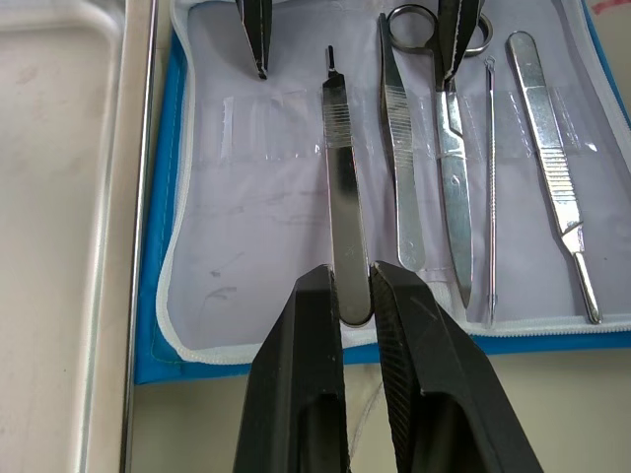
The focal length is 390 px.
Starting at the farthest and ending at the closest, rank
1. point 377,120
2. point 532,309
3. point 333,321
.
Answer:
point 377,120 → point 532,309 → point 333,321

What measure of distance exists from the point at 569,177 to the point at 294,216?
108 mm

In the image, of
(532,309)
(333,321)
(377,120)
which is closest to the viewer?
(333,321)

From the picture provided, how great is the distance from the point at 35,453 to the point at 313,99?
17.1 centimetres

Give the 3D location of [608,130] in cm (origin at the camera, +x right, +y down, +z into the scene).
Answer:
(11.9, -4.3, 15.6)

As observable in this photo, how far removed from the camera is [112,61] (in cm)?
19.1

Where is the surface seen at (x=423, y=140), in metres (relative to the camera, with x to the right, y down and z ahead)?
(0.044, -0.039, 0.158)

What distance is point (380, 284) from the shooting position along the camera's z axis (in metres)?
0.09

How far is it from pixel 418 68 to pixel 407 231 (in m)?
0.08

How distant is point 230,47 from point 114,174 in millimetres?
77

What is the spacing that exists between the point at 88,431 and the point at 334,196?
0.12 meters

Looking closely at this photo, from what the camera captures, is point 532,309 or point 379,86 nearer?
point 532,309

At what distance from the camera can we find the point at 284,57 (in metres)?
0.17

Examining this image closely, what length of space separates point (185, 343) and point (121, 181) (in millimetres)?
77

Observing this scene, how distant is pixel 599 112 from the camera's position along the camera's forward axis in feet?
0.52

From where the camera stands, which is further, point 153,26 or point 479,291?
point 153,26

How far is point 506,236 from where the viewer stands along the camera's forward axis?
0.473 ft

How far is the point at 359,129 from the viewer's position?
0.526 ft

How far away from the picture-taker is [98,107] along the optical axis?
184 millimetres

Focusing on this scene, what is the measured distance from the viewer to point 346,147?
140mm

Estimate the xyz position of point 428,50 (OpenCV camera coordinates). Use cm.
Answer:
(5.0, -8.2, 17.1)

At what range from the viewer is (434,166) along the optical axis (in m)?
0.15

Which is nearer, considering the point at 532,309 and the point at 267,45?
the point at 532,309
